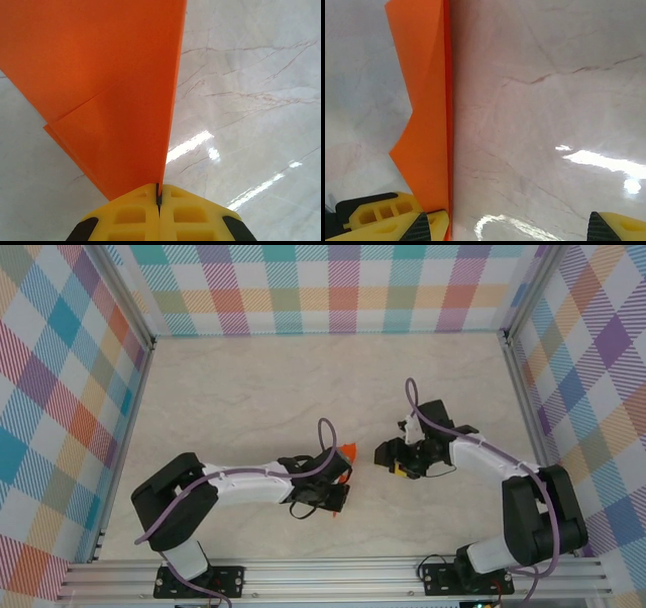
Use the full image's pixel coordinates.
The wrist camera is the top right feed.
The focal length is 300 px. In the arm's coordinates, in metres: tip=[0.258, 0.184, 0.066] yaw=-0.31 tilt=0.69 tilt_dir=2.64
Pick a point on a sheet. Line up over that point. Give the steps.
Sheet: pixel (421, 101)
Going straight down, the gripper lands at: (586, 159)
Gap right in the picture ≈ -0.094 m
Gap up in the picture ≈ 0.016 m
Picture right, in the arm's axes = (cos(yaw), sin(yaw)) = (cos(-0.31), sin(-0.31)) = (0.952, -0.305)
Picture up, in the arm's axes = (-sin(yaw), cos(yaw)) = (0.305, 0.952)
Move = gap right × picture right + gap up × picture up = -0.094 × (0.952, -0.305) + 0.016 × (0.305, 0.952) = (-0.085, 0.044) m
Goal = tip + move = (0.258, 0.184) + (-0.085, 0.044) = (0.173, 0.228) m
Length of the move = √((-0.085)² + 0.044²) = 0.096 m
Lined up before the move (within 0.02 m)? 0.096 ≥ 0.02, so no
